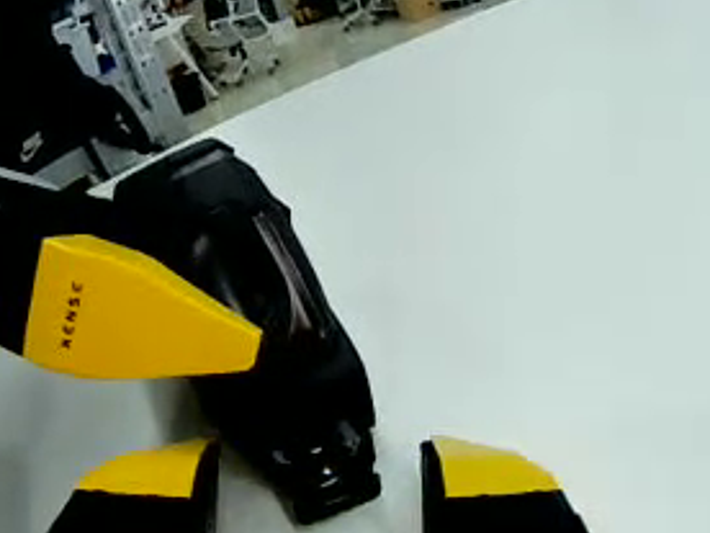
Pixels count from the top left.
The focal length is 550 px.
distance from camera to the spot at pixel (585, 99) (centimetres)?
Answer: About 31.0 centimetres from the camera.
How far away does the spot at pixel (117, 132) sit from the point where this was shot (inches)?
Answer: Depth: 35.2 inches.
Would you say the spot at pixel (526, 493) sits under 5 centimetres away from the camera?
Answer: no
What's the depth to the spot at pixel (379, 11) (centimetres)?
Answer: 453.2 centimetres.
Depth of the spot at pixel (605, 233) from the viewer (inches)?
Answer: Somewhere near 7.9 inches.
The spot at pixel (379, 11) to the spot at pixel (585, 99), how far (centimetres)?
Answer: About 474.7 centimetres, straight-line.
